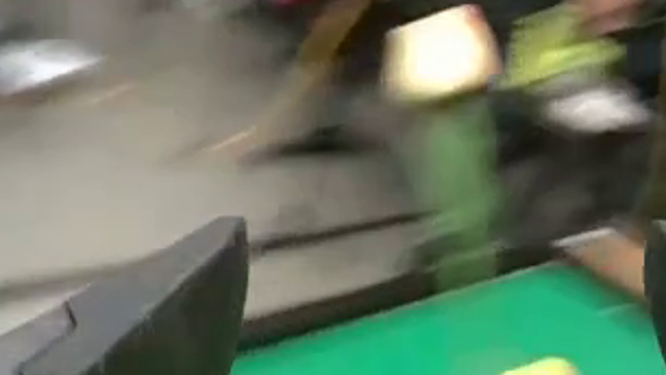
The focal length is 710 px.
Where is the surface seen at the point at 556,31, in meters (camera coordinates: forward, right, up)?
(2.418, 0.795, 0.554)

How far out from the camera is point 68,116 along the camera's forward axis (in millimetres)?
3045

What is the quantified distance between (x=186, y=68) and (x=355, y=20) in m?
1.590

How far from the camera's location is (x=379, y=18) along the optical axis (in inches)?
104.08

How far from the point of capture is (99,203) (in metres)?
2.484

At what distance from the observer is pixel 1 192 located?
2.381 m

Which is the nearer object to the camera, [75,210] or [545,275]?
[545,275]

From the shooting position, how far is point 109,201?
8.269 feet

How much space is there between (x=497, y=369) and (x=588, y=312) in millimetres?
188

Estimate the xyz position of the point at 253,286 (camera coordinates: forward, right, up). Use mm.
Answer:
(2284, -244, -306)

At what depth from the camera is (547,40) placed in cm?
244.6

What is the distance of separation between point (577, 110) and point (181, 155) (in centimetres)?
162.8

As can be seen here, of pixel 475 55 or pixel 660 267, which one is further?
pixel 475 55

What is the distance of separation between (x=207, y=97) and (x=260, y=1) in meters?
1.095

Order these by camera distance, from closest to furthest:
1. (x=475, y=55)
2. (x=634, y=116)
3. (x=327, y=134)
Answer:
(x=475, y=55)
(x=634, y=116)
(x=327, y=134)

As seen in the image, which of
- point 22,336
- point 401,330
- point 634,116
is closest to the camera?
point 22,336

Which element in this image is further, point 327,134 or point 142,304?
point 327,134

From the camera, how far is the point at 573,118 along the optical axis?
2165 mm

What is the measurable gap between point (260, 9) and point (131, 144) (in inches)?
72.28

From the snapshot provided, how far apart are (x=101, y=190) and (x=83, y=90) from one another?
0.947 meters

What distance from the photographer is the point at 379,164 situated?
3.502m

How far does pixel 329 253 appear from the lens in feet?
8.462

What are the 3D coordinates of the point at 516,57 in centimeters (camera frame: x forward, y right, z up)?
(255.1, 68.6, 48.2)
